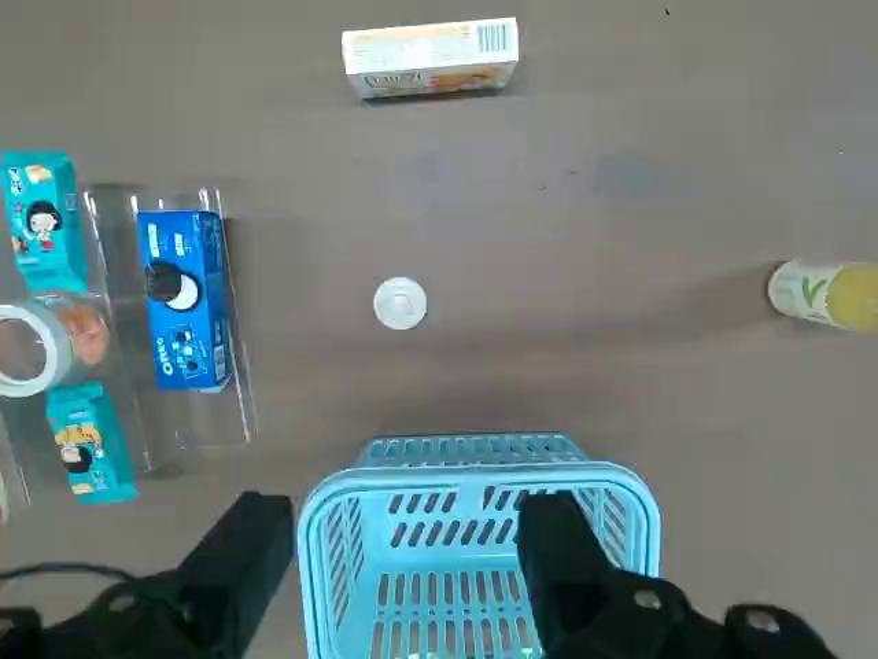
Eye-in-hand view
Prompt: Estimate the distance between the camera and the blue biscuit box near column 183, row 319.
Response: 52.0 centimetres

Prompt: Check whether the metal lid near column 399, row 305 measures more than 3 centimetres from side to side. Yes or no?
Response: yes

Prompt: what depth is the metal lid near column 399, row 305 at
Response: 60.5 centimetres

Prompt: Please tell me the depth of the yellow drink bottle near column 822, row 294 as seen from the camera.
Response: 51.5 centimetres

